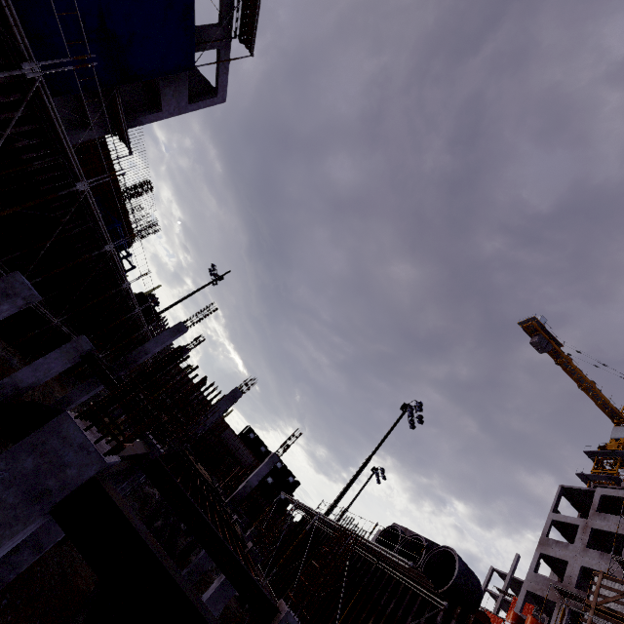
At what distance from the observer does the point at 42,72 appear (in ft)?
26.1

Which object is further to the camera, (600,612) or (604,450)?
(604,450)

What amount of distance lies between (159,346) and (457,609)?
16510 mm

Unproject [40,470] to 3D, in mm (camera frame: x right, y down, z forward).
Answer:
(-2269, 1324, 2607)

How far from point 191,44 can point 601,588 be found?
2474cm

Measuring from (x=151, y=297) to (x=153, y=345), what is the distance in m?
27.0

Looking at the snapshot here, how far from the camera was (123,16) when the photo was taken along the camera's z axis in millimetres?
12258

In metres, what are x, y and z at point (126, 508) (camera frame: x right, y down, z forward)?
(-1.74, 1.84, 2.93)

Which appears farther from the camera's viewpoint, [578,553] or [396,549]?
[578,553]

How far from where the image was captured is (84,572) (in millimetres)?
9812

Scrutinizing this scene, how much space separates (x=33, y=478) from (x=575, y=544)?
45816 millimetres

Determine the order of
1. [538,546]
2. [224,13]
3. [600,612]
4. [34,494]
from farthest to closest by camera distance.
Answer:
[538,546] > [224,13] > [600,612] > [34,494]

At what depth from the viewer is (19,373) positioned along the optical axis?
35.5 ft

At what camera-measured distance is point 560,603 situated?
92.4 ft

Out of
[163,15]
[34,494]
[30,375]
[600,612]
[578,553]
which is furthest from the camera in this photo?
[578,553]

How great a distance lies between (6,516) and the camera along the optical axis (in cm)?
245

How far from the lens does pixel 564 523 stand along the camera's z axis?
33.8 meters

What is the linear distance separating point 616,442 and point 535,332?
20.0m

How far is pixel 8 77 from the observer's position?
884 centimetres

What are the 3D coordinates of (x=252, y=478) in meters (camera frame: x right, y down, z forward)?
(-3.99, 11.07, 20.78)

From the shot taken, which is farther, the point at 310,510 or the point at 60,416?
the point at 310,510

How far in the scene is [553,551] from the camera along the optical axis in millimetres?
32000

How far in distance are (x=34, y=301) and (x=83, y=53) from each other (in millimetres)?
11080
